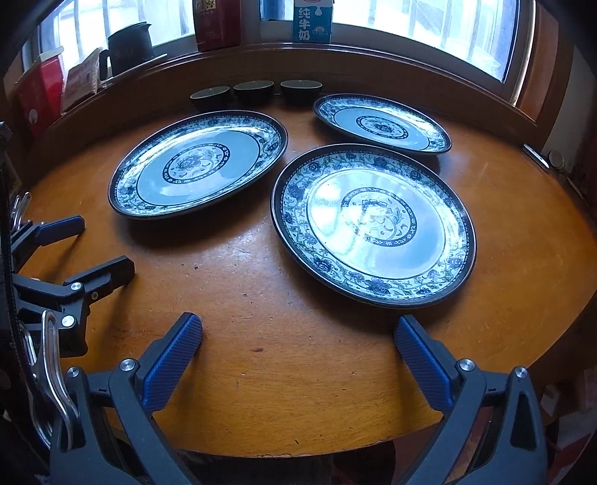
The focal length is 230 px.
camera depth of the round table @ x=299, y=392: 9.1 centimetres
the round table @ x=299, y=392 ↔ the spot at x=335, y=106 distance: 29.4 centimetres
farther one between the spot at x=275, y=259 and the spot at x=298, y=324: the spot at x=275, y=259
